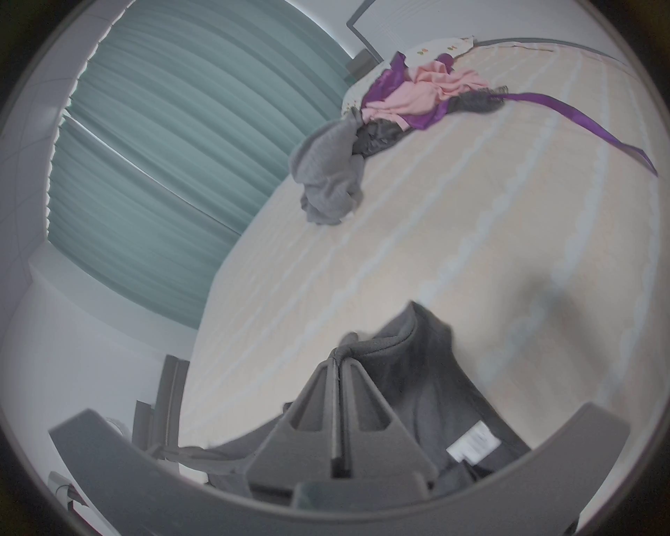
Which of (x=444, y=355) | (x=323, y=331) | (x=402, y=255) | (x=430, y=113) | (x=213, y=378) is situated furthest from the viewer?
(x=213, y=378)

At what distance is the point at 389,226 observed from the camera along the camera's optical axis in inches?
8.51

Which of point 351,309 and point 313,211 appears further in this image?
point 313,211

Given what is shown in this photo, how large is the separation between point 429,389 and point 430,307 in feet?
0.216

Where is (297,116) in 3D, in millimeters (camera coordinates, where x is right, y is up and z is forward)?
(-277, 1118, 1074)

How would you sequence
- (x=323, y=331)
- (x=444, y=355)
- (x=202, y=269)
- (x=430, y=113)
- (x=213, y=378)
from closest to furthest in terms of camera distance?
(x=444, y=355), (x=323, y=331), (x=430, y=113), (x=213, y=378), (x=202, y=269)

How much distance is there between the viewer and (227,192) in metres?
1.256

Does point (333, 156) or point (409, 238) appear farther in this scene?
point (333, 156)

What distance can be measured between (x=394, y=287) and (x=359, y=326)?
5.3 centimetres

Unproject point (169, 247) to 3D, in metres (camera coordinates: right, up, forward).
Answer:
(-1.557, 0.198, 1.321)

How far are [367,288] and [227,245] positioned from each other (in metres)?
1.695

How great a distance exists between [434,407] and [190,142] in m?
1.730

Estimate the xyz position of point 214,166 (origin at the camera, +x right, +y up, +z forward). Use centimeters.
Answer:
(-91.2, 77.2, 110.5)

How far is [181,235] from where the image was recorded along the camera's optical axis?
4.308 ft

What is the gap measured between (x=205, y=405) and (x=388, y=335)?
0.592 metres

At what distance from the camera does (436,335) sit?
0.119 m

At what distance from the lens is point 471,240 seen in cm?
13.6

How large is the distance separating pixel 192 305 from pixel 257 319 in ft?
6.928

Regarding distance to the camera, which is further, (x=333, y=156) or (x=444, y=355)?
(x=333, y=156)

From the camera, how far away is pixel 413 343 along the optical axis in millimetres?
120

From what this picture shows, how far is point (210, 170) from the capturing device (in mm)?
1110

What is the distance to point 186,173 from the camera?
1.048 metres

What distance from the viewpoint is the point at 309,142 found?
0.313 meters
